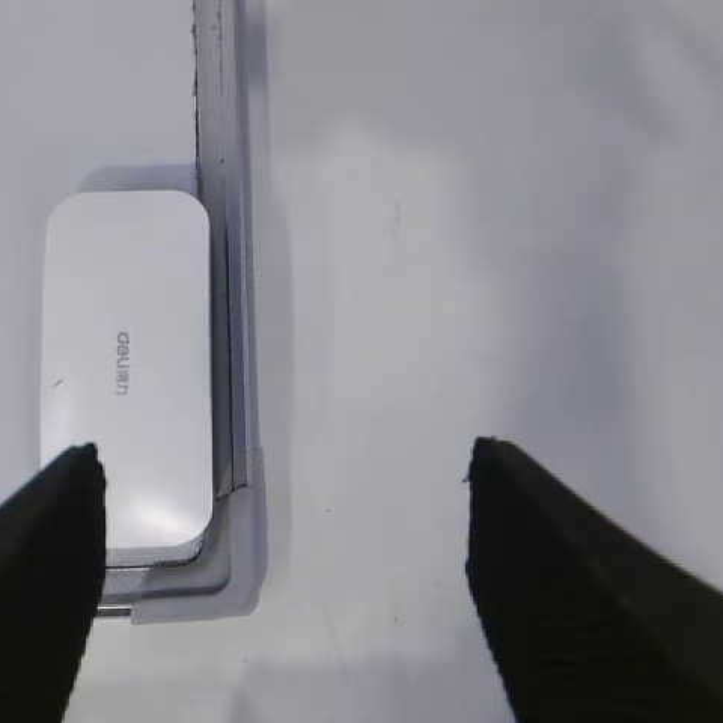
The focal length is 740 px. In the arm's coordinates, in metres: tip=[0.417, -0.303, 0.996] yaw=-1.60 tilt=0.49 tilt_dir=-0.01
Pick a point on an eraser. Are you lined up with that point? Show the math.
Eraser: at (130, 386)
Spot straight below the gripper: (279, 422)
Error right in the picture ~ -0.053 m
Error up in the picture ~ 0.015 m
Picture right, in the arm's axes = (cos(yaw), sin(yaw)) = (cos(-1.60), sin(-1.60)) = (-0.029, -1.000)
Picture up, in the arm's axes = (-sin(yaw), cos(yaw)) = (1.000, -0.029)
Move = error right * picture right + error up * picture up = -0.053 * (-0.029, -1.000) + 0.015 * (1.000, -0.029) = (0.017, 0.053) m
New position = tip + move = (0.417, -0.303) + (0.017, 0.053) = (0.434, -0.250) m
Length of the move = sqrt(0.017**2 + 0.053**2) = 0.056 m
Lined up (within 0.02 m)? 0.056 >= 0.02, so no
